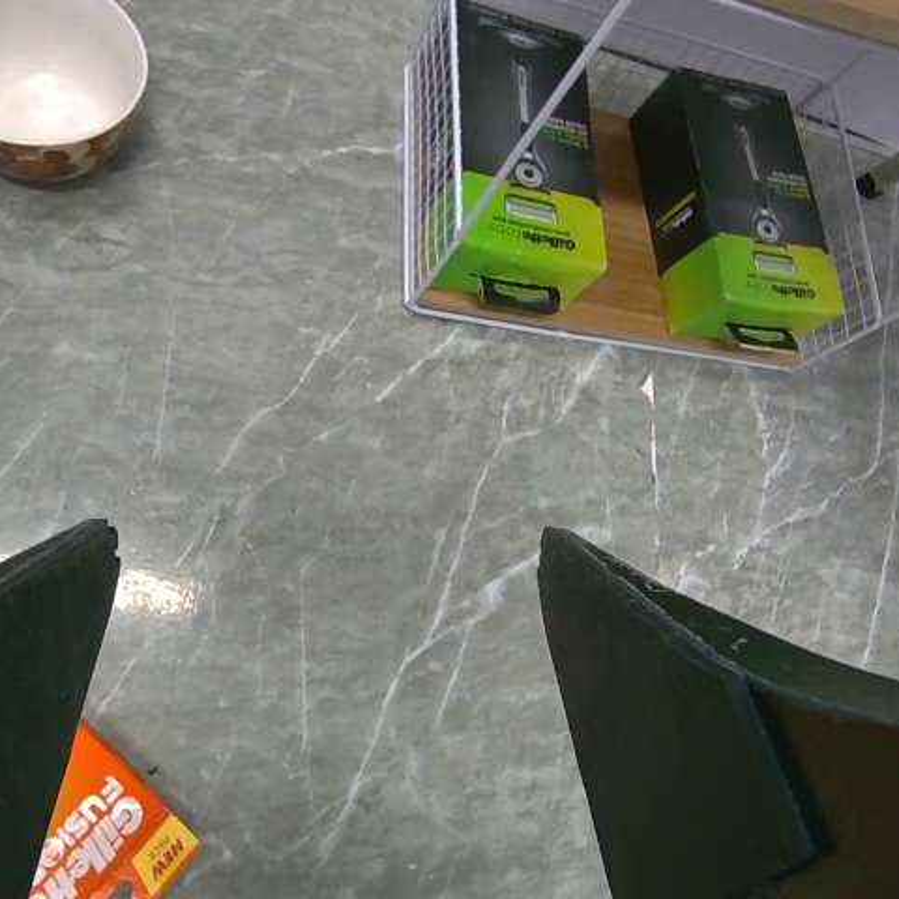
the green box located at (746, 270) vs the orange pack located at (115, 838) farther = green box
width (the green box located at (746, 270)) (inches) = 4.3
